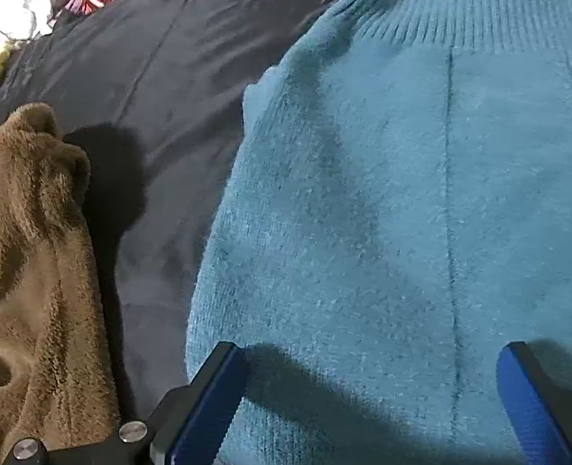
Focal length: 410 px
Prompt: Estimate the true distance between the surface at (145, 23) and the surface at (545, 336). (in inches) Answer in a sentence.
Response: The direct distance between the surface at (145, 23) and the surface at (545, 336) works out to 15.6in.

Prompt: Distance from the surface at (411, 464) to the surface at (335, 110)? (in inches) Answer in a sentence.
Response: Taking depth into account, the surface at (335, 110) and the surface at (411, 464) are 5.8in apart.

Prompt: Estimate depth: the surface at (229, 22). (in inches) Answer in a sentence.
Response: The surface at (229, 22) has a depth from the camera of 11.9in.

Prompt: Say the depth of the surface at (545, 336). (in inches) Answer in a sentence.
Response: Along the camera's viewing axis, the surface at (545, 336) is 4.2in out.

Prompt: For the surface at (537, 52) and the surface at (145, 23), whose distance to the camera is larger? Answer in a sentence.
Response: Out of the surface at (537, 52) and the surface at (145, 23), the one further from the camera is the surface at (145, 23).

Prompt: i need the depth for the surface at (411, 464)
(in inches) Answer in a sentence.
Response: Looking through the camera, the surface at (411, 464) is about 4.2in away.

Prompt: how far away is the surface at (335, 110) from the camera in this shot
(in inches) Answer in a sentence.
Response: The depth of the surface at (335, 110) is 7.2in.

